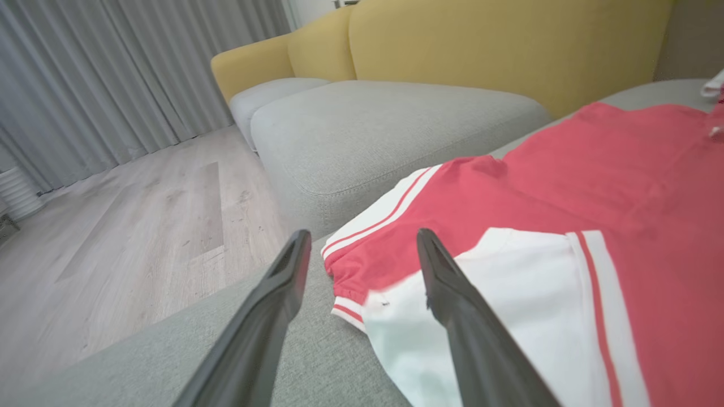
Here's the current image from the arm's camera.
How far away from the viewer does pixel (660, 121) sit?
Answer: 275 millimeters
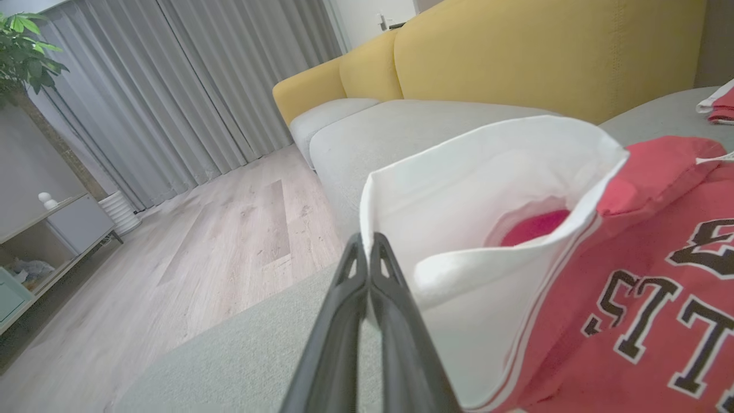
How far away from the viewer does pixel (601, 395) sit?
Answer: 142 millimeters
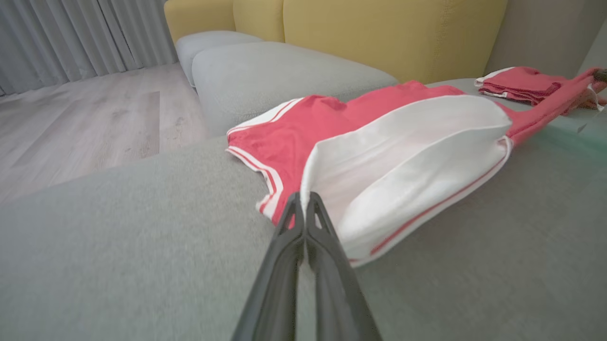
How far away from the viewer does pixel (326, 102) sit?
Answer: 372 millimeters
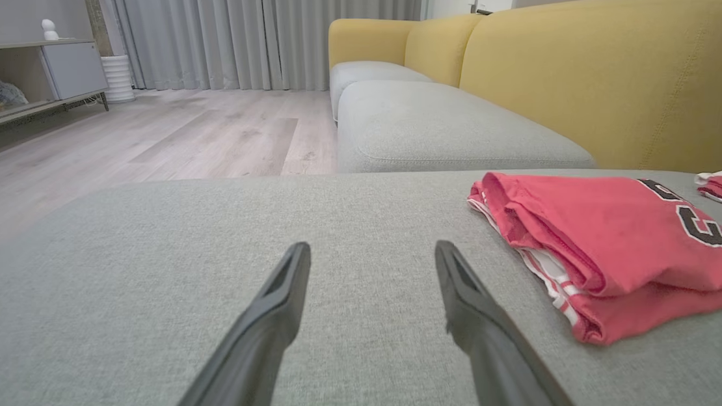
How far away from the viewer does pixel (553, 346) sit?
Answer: 182 millimeters
